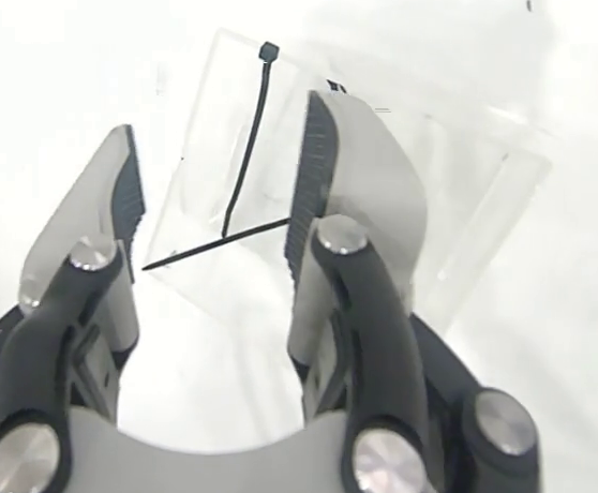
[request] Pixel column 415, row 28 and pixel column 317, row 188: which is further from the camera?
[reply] Pixel column 415, row 28.
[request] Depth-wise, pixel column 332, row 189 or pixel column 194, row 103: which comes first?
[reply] Pixel column 332, row 189.
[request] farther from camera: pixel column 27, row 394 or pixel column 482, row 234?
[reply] Pixel column 482, row 234.
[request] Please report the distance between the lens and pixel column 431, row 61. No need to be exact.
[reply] 15 centimetres.
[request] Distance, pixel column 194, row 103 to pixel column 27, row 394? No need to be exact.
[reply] 14 centimetres.
